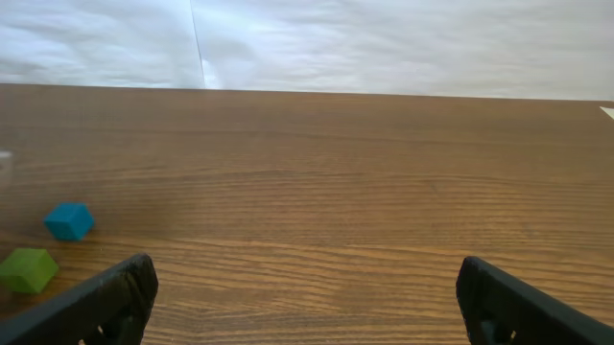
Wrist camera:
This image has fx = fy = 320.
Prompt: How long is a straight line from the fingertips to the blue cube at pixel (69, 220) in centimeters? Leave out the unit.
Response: 30.6

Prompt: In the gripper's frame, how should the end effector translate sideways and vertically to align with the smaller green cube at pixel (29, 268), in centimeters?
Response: left 23.1 and down 11.6

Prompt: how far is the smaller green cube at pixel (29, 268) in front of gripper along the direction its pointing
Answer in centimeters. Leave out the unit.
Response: 11.3

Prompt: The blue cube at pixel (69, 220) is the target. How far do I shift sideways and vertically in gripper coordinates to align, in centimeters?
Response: left 23.2 and down 10.8

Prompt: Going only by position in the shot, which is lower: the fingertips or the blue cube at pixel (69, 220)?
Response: the fingertips

